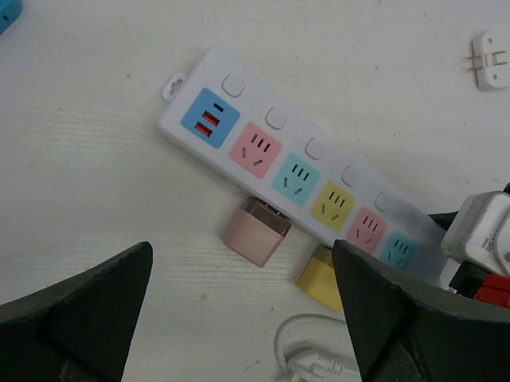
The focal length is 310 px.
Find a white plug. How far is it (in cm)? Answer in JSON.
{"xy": [491, 45], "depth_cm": 34.2}
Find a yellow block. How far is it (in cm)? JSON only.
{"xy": [317, 282], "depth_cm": 26.8}
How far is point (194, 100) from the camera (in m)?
0.227
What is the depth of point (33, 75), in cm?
22.0
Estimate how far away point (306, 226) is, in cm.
25.9
